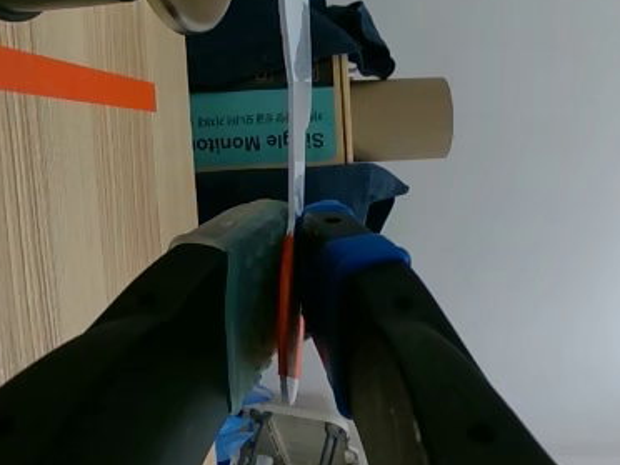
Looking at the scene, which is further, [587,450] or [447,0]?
[587,450]

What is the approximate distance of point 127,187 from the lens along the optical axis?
406mm

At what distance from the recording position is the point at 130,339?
3.12 inches

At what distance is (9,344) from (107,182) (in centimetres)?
11.6

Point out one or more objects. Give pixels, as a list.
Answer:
- paddle (285, 0)

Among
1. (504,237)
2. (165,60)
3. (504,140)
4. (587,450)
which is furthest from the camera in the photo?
(587,450)

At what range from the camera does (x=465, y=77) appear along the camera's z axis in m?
1.087

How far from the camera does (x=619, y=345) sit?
5.417ft

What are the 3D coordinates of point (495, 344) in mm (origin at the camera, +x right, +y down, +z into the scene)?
(498, 299, 1727)

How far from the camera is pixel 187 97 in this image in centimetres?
49.7

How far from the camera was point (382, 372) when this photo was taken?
8.3 centimetres

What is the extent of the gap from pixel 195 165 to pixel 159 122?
0.393ft

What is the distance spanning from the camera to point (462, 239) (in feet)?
4.630

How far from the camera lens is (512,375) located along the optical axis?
1.848 meters

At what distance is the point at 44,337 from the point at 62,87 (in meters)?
0.126

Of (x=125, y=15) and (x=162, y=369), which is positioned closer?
(x=162, y=369)

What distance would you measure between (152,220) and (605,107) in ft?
3.015

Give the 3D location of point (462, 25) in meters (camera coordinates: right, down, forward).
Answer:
(0.243, -0.330, 1.016)
